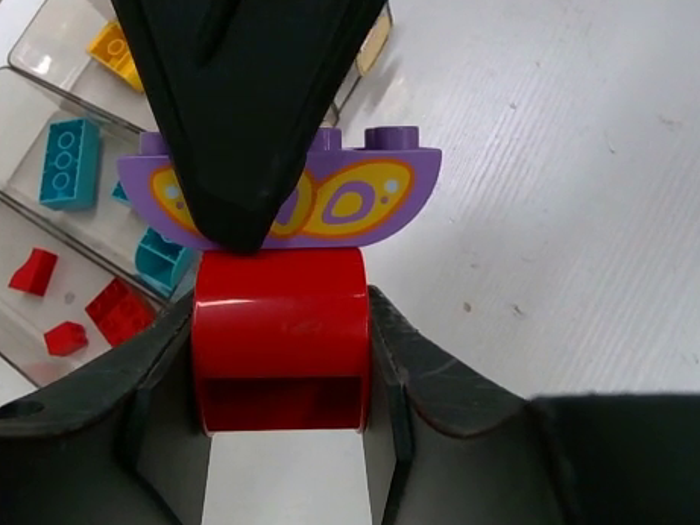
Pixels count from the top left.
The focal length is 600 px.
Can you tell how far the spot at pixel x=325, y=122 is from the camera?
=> 38.8 cm
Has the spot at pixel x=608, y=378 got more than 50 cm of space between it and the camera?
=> no
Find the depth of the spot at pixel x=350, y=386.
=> 11.8 cm
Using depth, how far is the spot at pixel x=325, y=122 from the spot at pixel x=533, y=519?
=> 36.4 cm
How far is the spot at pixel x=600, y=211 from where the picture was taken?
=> 34.3 cm
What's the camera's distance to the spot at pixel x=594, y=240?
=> 33.9 cm
